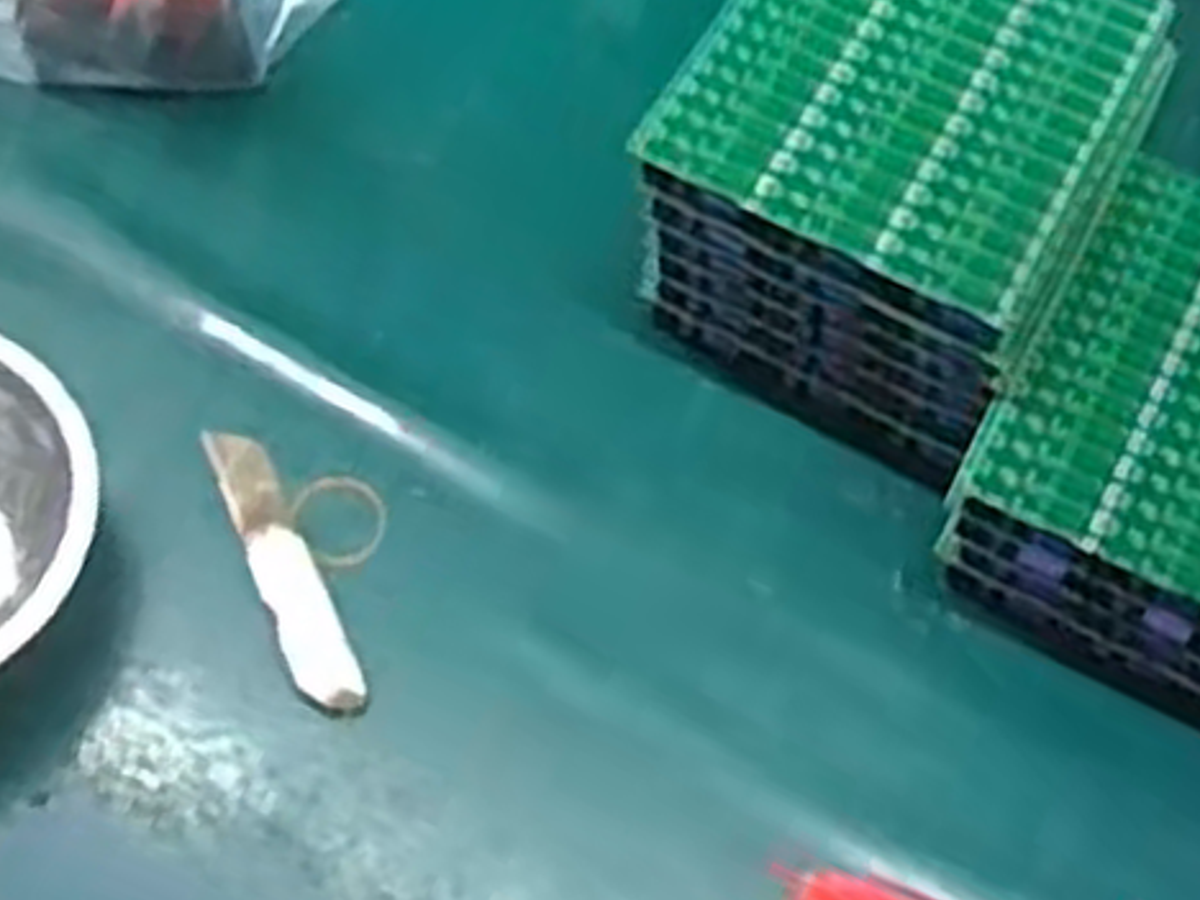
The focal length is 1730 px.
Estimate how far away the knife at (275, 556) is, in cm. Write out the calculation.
Edge pixels: (229, 431), (343, 716)
Real span parallel to the image plane ≈ 9.3 cm
Apparent span = √((343 − 229)² + (716 − 431)²) = 307 px
Distance = focal length × real span ÷ apparent span = 1730 × 9.3 ÷ 307 = 52.4 cm
